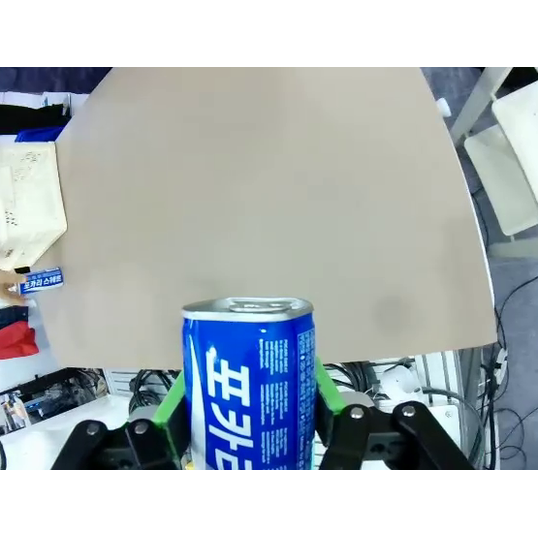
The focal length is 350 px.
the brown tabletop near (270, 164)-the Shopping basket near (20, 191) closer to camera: The brown tabletop.
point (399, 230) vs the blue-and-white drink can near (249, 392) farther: Point (399, 230).
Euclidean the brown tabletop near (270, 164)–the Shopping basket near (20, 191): 25.0 in.
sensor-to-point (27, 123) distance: 80.4 in.
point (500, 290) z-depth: 40.0 in.
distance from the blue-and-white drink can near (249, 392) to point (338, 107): 13.2 in.
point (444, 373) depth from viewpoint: 17.4 in.
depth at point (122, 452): 3.6 in.
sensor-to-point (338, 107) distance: 13.6 in.
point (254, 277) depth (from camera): 17.6 in.
